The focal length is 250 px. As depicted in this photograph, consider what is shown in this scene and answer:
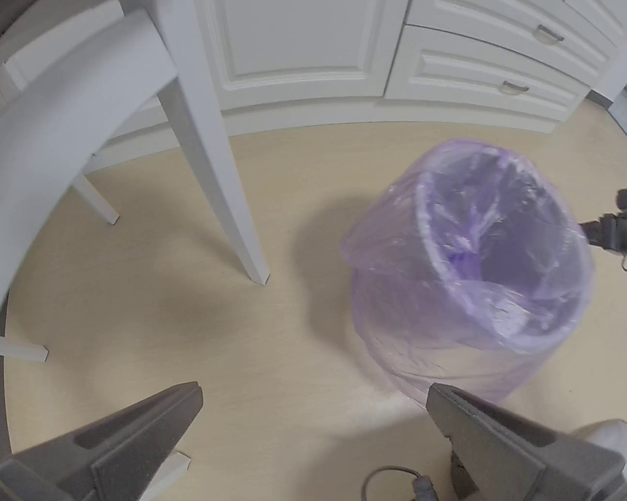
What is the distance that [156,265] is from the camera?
0.425m

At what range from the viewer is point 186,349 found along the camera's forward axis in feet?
1.199

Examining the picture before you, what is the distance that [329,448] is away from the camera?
1.026ft

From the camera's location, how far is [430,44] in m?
0.416

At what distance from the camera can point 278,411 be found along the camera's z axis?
1.098ft

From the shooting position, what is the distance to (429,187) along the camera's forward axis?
22.1 centimetres

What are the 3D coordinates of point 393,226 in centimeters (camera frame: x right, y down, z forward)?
(7.2, -2.2, 22.1)

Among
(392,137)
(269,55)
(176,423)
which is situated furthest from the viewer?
(392,137)

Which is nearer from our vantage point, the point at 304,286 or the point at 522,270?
the point at 522,270

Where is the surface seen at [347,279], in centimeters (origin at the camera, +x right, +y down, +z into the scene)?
(5.8, 4.9, 43.1)

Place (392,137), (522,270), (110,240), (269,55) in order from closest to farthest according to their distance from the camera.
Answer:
1. (522,270)
2. (269,55)
3. (110,240)
4. (392,137)

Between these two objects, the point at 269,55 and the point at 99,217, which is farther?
the point at 99,217

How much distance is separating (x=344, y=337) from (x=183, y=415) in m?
0.336

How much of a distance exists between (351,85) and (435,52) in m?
0.203

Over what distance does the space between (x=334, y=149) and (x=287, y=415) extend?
54.7 centimetres

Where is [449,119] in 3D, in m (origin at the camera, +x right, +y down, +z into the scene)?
(0.398, -0.389, 0.639)

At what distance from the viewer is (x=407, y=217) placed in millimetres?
210

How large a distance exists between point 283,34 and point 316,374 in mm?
585

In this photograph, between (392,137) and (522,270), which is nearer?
(522,270)

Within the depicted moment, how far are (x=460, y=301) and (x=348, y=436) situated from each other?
29.1cm

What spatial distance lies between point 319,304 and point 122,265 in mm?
391

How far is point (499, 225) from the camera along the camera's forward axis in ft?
0.894

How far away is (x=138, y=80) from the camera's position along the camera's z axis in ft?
0.279
